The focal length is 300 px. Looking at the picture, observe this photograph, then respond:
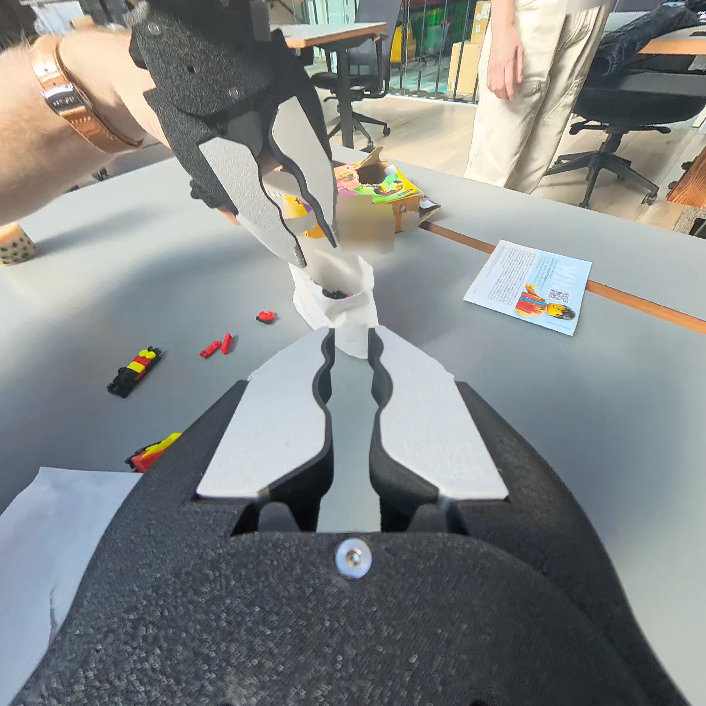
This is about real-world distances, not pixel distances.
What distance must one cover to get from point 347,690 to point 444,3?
4.69 meters

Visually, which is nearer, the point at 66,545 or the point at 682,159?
the point at 66,545

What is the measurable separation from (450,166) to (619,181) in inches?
42.51

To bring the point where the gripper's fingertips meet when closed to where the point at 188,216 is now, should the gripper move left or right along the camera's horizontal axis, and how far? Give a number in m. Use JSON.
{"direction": "left", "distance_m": 0.269}

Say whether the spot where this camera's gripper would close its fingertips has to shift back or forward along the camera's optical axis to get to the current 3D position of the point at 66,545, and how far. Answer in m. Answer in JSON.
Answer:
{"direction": "forward", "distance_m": 0.047}

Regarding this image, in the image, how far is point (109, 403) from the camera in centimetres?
26.7

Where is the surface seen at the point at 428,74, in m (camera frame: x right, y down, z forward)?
(0.917, -3.379, 3.594)

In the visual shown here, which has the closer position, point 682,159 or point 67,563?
point 67,563

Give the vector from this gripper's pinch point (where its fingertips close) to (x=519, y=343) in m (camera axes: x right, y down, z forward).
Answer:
(0.157, 0.002, 0.135)

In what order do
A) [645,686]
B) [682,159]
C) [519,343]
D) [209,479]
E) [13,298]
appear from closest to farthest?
1. [645,686]
2. [209,479]
3. [519,343]
4. [13,298]
5. [682,159]

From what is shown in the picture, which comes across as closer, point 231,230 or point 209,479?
point 209,479

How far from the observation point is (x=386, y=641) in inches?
1.61

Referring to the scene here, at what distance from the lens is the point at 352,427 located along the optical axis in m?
0.24

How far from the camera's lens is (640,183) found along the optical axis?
1.65 metres

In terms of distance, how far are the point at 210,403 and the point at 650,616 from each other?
31.8 cm

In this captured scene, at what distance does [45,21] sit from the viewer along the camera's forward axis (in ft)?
13.05

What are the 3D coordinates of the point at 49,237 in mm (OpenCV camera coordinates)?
(-480, -183, 469)

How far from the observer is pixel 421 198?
0.42 meters

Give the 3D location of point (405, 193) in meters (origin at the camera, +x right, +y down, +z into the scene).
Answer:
(0.068, -0.207, 0.384)

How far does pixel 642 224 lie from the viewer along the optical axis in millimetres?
383

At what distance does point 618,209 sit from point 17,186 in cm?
240.8

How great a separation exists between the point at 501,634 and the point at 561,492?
0.113ft

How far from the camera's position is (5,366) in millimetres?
303

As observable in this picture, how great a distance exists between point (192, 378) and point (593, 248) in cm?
47.6

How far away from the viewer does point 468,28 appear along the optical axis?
10.143 feet

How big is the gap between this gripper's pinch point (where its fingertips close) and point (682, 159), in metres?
3.27

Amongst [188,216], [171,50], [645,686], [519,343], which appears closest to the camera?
[645,686]
